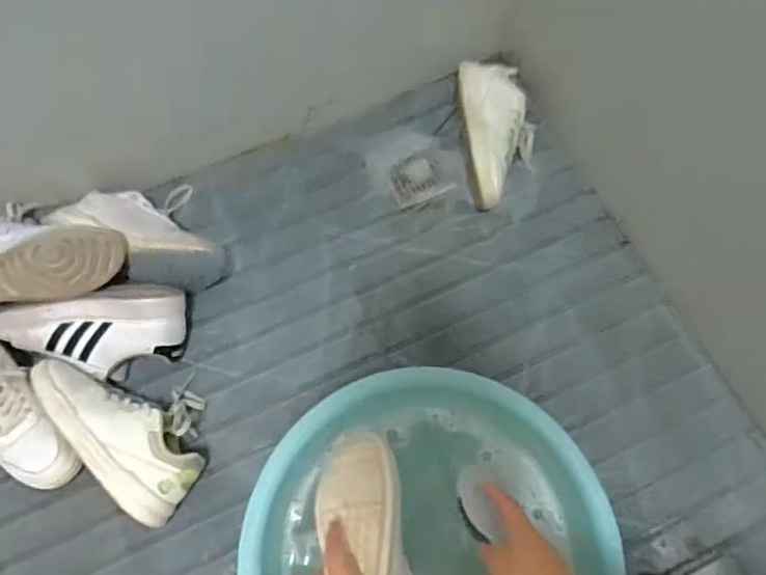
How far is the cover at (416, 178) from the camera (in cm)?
92.1
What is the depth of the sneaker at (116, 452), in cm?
72.9
